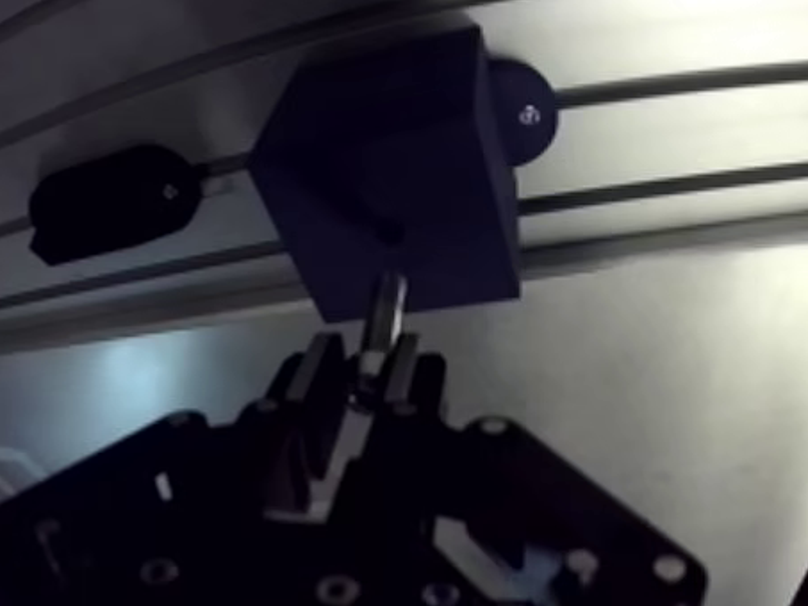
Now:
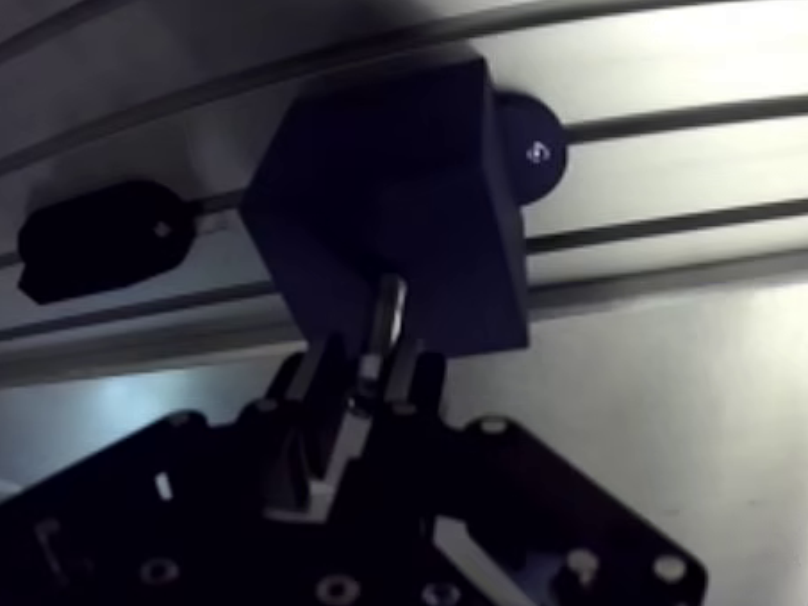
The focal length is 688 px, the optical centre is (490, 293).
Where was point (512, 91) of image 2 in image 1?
[506, 58]
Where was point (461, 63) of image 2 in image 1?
[457, 30]
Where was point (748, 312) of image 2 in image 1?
[734, 274]
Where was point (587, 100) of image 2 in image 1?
[578, 66]
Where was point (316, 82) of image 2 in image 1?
[320, 49]
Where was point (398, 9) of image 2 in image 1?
out of view
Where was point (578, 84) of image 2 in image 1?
[570, 51]
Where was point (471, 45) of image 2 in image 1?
[467, 13]
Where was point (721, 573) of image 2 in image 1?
[713, 541]
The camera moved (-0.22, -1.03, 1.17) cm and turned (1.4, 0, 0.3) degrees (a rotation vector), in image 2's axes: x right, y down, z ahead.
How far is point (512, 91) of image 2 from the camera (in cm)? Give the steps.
Same point in image 1: (506, 58)
Lens distortion: too large to triangulate
Estimated depth ≈ 23.9 cm
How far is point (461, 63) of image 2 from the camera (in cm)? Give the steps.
Same point in image 1: (457, 30)
Lens distortion: too large to triangulate
Estimated depth ≈ 23.0 cm
